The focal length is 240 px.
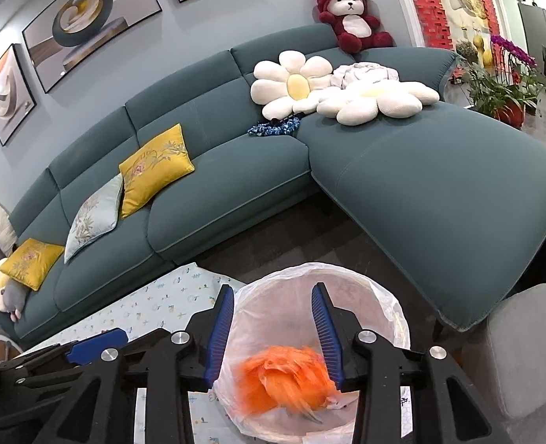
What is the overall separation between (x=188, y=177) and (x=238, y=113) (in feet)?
1.690

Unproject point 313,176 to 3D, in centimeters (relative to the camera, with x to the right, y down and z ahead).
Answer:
(14.5, -16.6, 87.0)

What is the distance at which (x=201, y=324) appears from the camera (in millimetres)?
88

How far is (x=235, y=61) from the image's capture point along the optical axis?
1.225 m

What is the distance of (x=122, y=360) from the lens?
0.063m

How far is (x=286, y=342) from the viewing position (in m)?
0.419

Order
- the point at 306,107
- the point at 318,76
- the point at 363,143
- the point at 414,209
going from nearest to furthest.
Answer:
1. the point at 414,209
2. the point at 363,143
3. the point at 306,107
4. the point at 318,76

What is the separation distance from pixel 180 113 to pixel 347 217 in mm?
1057

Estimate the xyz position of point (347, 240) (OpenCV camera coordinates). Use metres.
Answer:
(0.312, 0.076, 0.990)

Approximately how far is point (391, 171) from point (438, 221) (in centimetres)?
19.4

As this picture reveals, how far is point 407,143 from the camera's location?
23.30 inches

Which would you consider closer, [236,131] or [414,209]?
[414,209]

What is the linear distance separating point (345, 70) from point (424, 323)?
51.67 inches

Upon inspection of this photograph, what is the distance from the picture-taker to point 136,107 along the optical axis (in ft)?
3.843

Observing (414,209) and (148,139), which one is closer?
(414,209)

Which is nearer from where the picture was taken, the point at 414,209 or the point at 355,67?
the point at 414,209

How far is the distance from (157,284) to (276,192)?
54.7cm

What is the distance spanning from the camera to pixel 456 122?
0.590 meters

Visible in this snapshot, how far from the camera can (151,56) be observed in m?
1.120

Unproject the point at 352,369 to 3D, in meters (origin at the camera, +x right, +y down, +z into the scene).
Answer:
(0.025, 0.046, 0.064)

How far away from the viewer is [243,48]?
119.2cm

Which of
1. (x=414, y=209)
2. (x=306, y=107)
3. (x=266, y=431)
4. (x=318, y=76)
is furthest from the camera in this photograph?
(x=318, y=76)

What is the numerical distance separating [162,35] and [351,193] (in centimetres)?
148.4
